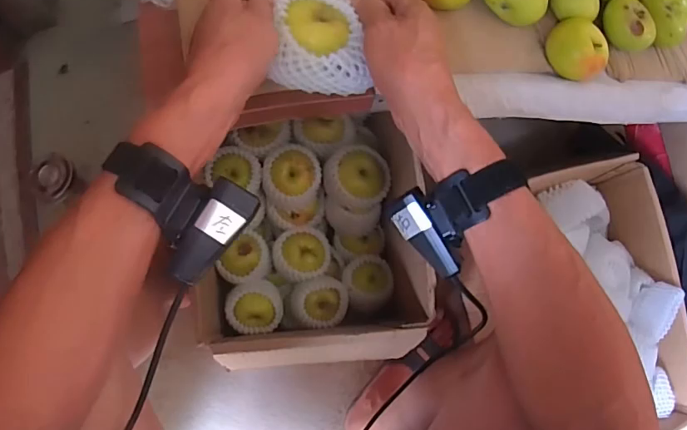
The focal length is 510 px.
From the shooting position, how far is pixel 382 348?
22.44 inches

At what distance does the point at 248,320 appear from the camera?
0.681 metres

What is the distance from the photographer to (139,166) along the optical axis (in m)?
0.277

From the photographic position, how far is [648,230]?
0.667 m

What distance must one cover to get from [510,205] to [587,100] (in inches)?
9.65

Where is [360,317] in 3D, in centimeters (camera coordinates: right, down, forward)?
(2.4, 14.3, 70.4)

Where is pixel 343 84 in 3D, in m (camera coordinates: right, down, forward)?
(0.002, -0.100, 0.381)

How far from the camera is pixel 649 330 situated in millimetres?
623

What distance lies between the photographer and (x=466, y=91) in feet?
1.453

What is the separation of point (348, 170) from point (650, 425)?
499mm

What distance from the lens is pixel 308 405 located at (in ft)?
2.524

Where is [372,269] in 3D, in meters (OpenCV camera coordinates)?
(0.042, 0.077, 0.726)

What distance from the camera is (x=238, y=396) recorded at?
76.1 centimetres

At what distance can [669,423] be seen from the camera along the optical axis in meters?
0.618
